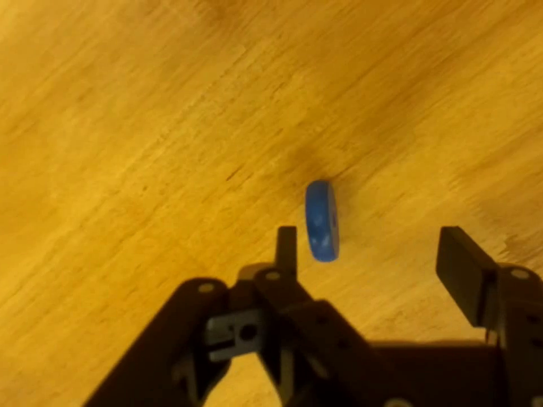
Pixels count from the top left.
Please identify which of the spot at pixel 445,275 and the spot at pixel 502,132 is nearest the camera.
The spot at pixel 445,275 is closer.
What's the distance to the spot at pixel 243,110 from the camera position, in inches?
Roughly 7.9 inches from the viewpoint.
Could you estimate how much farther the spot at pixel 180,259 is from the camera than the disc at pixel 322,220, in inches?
It's 2.5 inches deeper.
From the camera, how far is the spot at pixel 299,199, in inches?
Maybe 8.4 inches.
